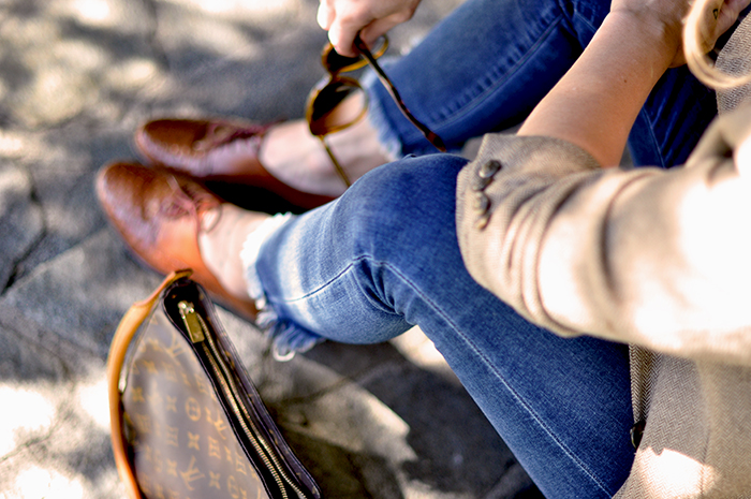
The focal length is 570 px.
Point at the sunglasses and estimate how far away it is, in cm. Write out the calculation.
Position in the image: (347, 87)
Endpoints: (321, 62), (444, 151)
Span in the image = sqrt((444 - 321)^2 + (151 - 62)^2) = 152 px
Physical span: about 13.9 cm
Depth = focal length * physical span / span in the image = 570 * 13.9 / 152 = 52.1 cm
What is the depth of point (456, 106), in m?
0.519
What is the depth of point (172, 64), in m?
0.698
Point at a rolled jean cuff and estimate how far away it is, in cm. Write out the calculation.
Position in the image: (267, 313)
Endpoints: (254, 230), (290, 358)
Span in the image = sqrt((290 - 254)^2 + (358 - 230)^2) = 133 px
Physical span: about 12.5 cm
Depth = focal length * physical span / span in the image = 570 * 12.5 / 133 = 53.6 cm
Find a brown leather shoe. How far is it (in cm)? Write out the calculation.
Position in the image: (217, 153)
Endpoints: (140, 128), (330, 199)
Span in the image = sqrt((330 - 140)^2 + (199 - 128)^2) = 203 px
Physical span: about 22.7 cm
Depth = focal length * physical span / span in the image = 570 * 22.7 / 203 = 63.7 cm
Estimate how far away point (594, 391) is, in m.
0.364
